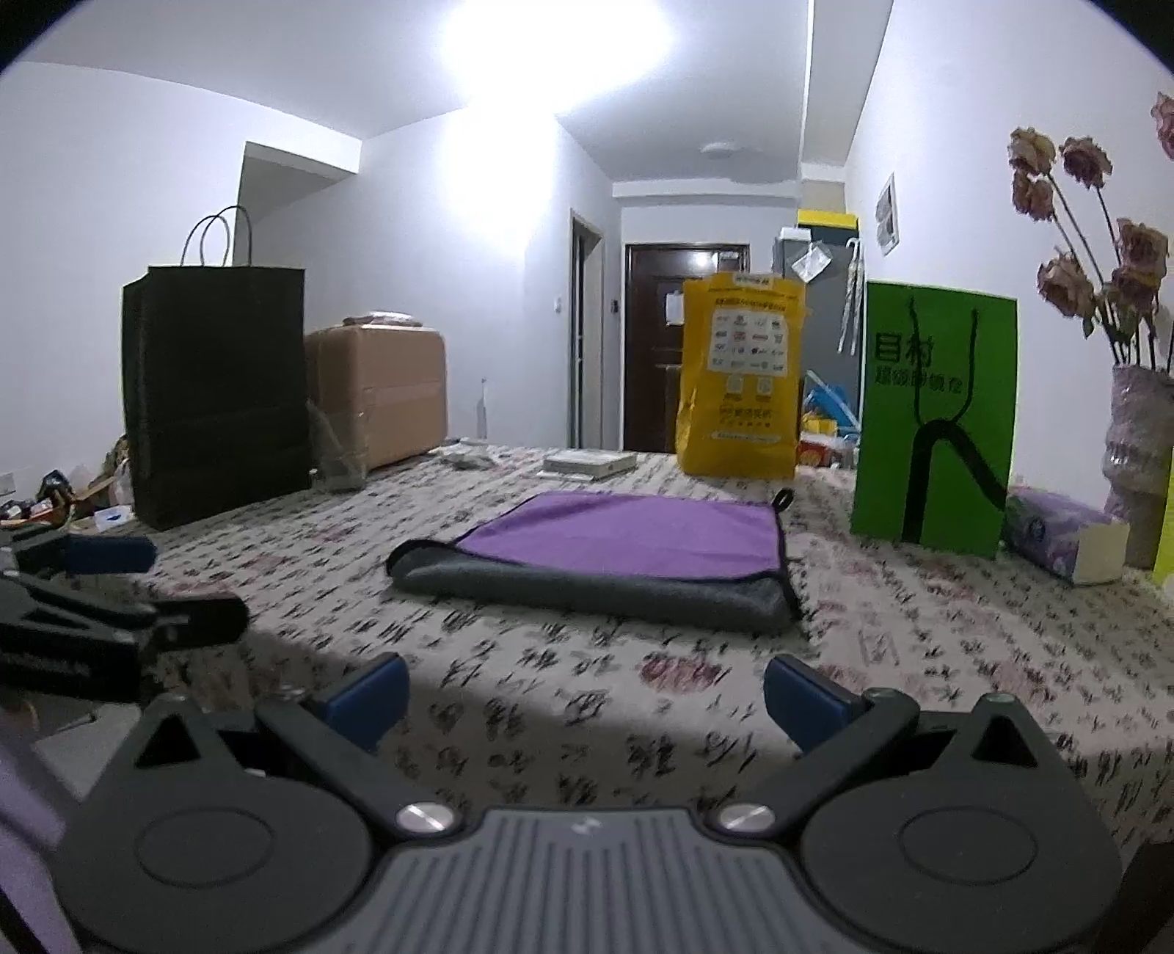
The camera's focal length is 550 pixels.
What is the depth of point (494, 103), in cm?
269.5
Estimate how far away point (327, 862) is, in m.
0.044
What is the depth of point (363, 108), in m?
2.525
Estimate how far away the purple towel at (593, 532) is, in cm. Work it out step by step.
True size: about 28.6 cm
Endpoints: (482, 525), (779, 544)
Size in pixels = sqrt((779 - 482)^2 + (544 - 525)^2) = 298 px
Depth = focal length * true size / size in pixels = 550 * 28.6 / 298 = 52.8 cm
